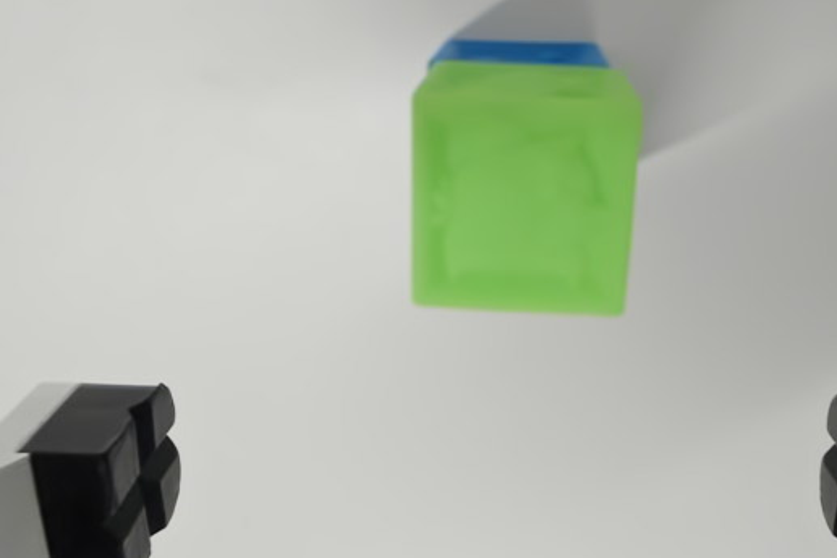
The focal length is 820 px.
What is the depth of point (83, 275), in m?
0.322
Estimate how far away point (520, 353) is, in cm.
32.9
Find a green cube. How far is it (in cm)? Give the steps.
Position in the image: (525, 152)
Endpoints: (413, 181), (633, 191)
Span in pixels = sqrt((633 - 413)^2 + (191 - 181)^2) = 220 px
True span ≈ 5.3 cm
Distance = focal length * true span / span in pixels = 820 * 5.3 / 220 = 19.8 cm
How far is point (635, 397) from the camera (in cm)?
33.5
